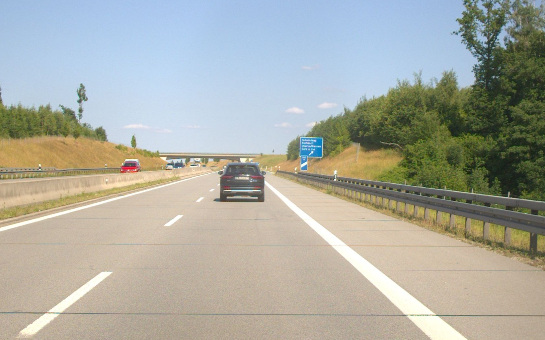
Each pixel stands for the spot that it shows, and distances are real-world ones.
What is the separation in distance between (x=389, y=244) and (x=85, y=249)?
19.2 ft

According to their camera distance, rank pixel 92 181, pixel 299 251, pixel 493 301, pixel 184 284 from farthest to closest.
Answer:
pixel 92 181 → pixel 299 251 → pixel 184 284 → pixel 493 301

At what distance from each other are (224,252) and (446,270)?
4285mm

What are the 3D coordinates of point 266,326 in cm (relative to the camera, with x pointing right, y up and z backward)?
(-6, -146, -1067)

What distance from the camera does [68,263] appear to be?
55.5ft

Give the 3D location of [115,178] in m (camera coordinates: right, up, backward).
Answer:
(-8.32, -0.42, -60.08)

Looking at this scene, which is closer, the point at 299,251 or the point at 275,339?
the point at 275,339

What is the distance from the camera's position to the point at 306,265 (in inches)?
672

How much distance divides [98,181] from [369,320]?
43.2m

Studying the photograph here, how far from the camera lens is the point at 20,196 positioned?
35400 millimetres

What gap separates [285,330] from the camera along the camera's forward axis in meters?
10.4

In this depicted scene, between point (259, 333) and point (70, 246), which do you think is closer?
point (259, 333)

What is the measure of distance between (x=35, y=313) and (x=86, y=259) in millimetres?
6401

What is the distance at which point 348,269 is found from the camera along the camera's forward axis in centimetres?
1647

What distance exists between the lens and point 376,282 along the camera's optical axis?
48.2 ft

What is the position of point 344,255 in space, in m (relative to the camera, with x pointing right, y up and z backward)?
(1.21, -1.42, -19.03)

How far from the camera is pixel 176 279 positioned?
14.8 meters

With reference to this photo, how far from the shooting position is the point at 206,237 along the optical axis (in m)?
23.2

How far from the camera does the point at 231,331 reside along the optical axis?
10293mm

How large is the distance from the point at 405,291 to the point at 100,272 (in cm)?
446

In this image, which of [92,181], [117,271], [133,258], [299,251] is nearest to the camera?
[117,271]

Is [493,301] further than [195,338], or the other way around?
[493,301]

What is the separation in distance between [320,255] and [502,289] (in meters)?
5.39
